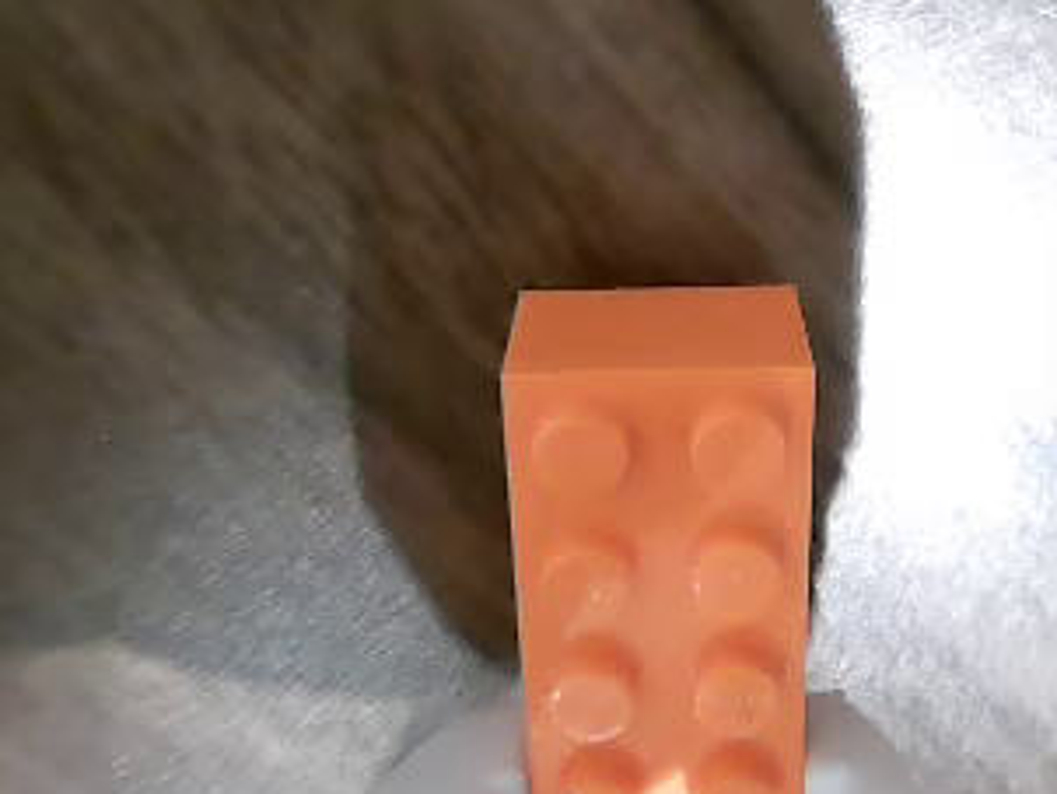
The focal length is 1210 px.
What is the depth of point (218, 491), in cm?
9.1
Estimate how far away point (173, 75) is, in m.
0.080
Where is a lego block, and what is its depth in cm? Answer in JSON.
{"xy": [652, 403], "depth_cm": 7.8}
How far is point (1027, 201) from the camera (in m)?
0.091
